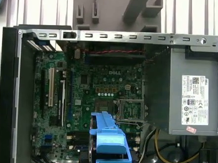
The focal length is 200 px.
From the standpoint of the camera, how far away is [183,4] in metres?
0.496

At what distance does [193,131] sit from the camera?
31.2cm

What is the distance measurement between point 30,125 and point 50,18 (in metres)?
0.255

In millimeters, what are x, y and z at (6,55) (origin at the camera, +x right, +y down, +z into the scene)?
(-151, -39, 279)

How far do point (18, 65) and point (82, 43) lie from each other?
10.3 cm

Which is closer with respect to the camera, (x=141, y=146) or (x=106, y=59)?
(x=106, y=59)

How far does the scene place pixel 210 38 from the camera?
310 millimetres

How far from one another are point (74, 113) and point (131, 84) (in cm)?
14.3

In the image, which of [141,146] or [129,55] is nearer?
[129,55]

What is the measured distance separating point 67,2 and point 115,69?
0.661 feet

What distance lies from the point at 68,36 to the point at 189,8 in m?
0.347

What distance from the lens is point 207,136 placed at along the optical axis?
1.192 ft

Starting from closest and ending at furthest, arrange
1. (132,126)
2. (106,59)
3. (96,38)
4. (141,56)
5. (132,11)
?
(96,38), (141,56), (106,59), (132,11), (132,126)

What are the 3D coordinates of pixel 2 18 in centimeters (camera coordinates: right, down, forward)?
(-25.6, -15.2, 45.5)

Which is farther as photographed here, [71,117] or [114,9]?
[114,9]

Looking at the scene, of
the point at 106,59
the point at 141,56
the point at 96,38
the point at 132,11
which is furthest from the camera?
the point at 132,11

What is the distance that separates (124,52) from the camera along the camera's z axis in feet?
1.011

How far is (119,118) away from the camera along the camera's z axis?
440 mm

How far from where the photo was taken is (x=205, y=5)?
1.643 ft

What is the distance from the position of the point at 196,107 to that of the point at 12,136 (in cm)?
28.4

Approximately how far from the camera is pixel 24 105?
0.345 metres

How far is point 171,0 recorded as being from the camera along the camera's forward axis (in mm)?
494

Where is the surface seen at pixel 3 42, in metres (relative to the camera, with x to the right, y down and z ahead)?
(-0.156, -0.058, 0.279)
